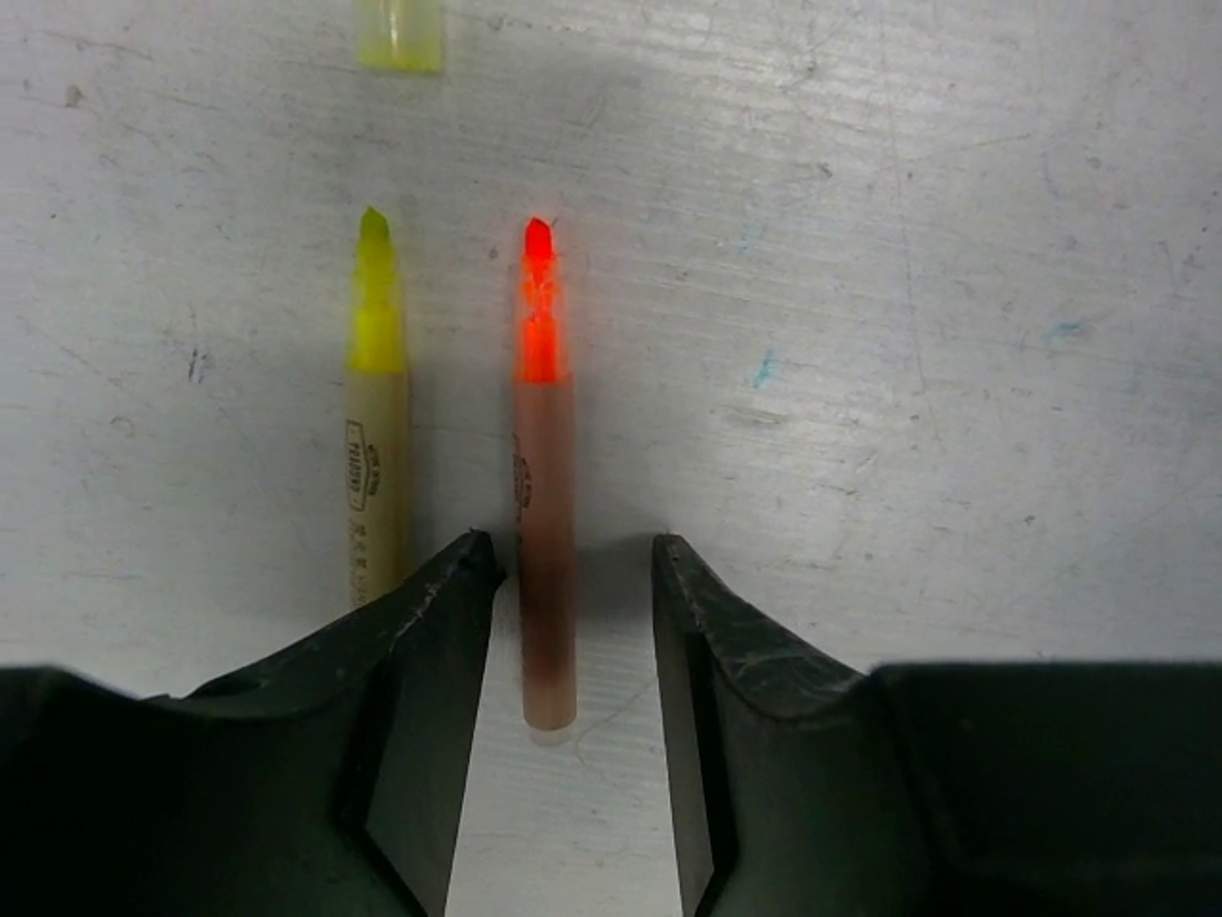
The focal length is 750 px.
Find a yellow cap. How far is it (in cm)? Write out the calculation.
Location: (401, 35)
Edge pixels: (358, 37), (445, 37)
Size in the image = 445 - 358 = 87 px
Actual size: about 1.4 cm
Depth = focal length * actual size / size in the image = 750 * 1.4 / 87 = 12.1 cm
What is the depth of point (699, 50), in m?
0.117
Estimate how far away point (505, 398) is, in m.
0.138
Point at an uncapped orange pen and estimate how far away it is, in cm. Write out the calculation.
Location: (545, 554)
Edge pixels: (515, 475), (574, 474)
Size in the image = sqrt((574 - 515)^2 + (475 - 474)^2) = 59 px
Actual size: about 1.1 cm
Depth = focal length * actual size / size in the image = 750 * 1.1 / 59 = 14.0 cm
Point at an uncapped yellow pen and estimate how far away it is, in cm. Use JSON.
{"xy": [375, 440], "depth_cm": 13.6}
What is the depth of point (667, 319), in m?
0.133
